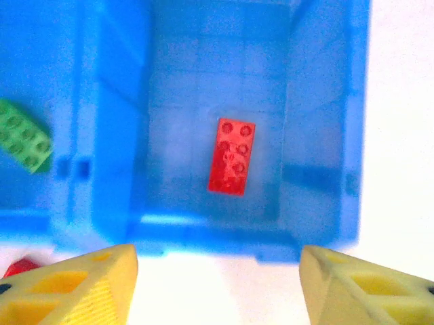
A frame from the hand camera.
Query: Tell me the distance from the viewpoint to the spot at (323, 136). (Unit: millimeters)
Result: 170 millimeters
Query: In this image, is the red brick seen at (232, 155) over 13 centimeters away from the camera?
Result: yes
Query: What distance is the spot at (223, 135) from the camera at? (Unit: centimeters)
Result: 22.8 centimeters
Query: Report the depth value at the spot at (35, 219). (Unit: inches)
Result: 8.9 inches
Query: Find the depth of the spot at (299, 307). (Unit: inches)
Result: 10.0 inches
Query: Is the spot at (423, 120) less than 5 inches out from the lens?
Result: no
